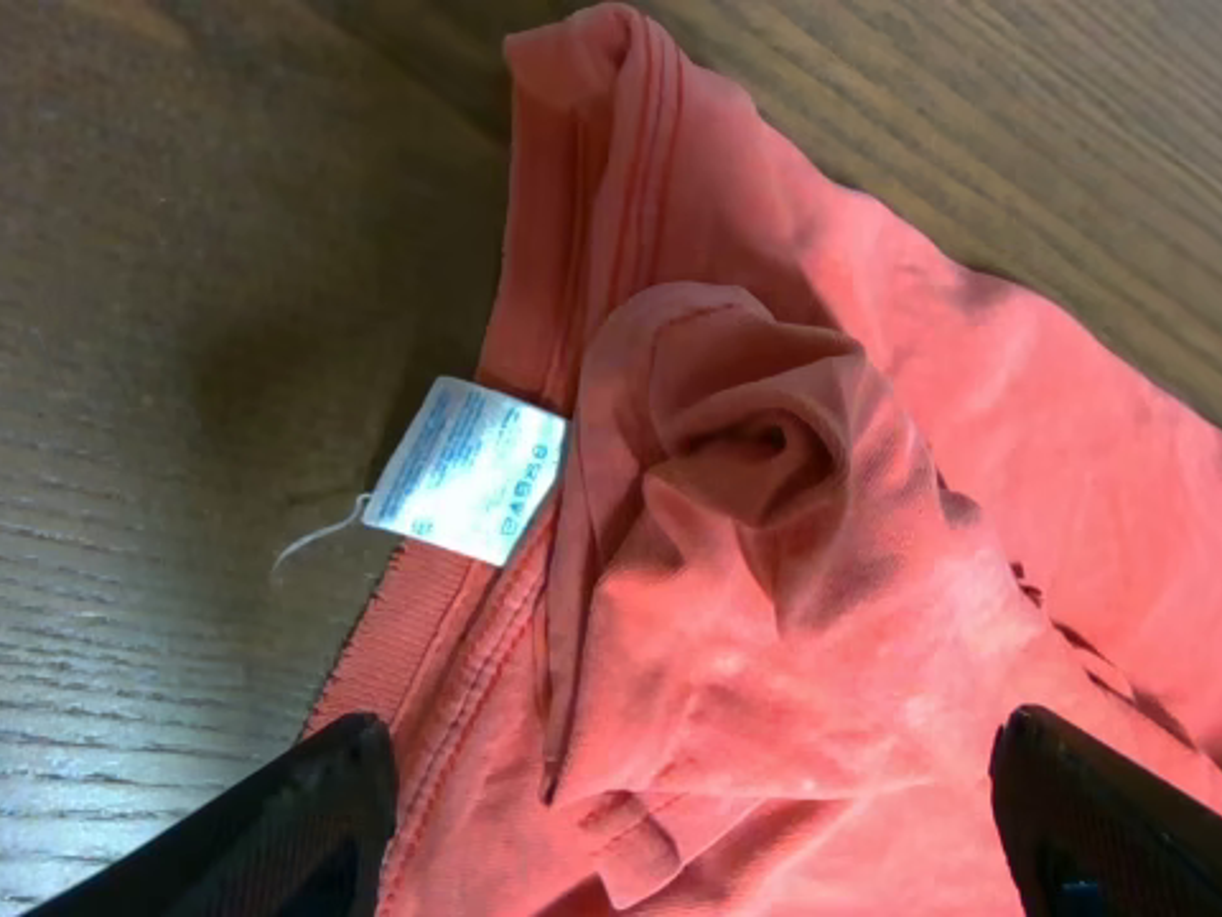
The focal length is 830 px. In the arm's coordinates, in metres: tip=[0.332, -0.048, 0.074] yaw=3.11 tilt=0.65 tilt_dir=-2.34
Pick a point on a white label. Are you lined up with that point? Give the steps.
White label: at (467, 482)
Going straight down, the gripper lands at: (512, 633)
Offset right in the picture ~ -0.010 m
Offset up in the picture ~ 0.031 m
Picture right, in the arm's axes = (cos(yaw), sin(yaw)) = (cos(3.11), sin(3.11)) = (-1.000, 0.032)
Picture up, in the arm's axes = (-sin(yaw), cos(yaw)) = (-0.032, -1.000)
Move = offset right * picture right + offset up * picture up = -0.010 * (-1.000, 0.032) + 0.031 * (-0.032, -1.000) = (0.009, -0.031) m
New position = tip + move = (0.332, -0.048) + (0.009, -0.031) = (0.341, -0.079) m
Distance to move = sqrt(0.009**2 + (-0.031)**2) = 0.032 m
Lined up (within 0.02 m)? 0.032 >= 0.02, so no
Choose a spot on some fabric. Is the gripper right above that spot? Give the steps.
Fabric: at (810, 661)
Going straight down, the gripper lands at: (512, 633)
Offset right in the picture ~ 0.049 m
Offset up in the picture ~ -0.002 m
Picture right, in the arm's axes = (cos(yaw), sin(yaw)) = (cos(3.11), sin(3.11)) = (-1.000, 0.032)
Picture up, in the arm's axes = (-sin(yaw), cos(yaw)) = (-0.032, -1.000)
Move = offset right * picture right + offset up * picture up = 0.049 * (-1.000, 0.032) + (-0.002) * (-0.032, -1.000) = (-0.049, 0.004) m
New position = tip + move = (0.332, -0.048) + (-0.049, 0.004) = (0.283, -0.044) m
Distance to move = sqrt((-0.049)**2 + 0.004**2) = 0.049 m
Lined up (within 0.02 m)? 0.049 >= 0.02, so no
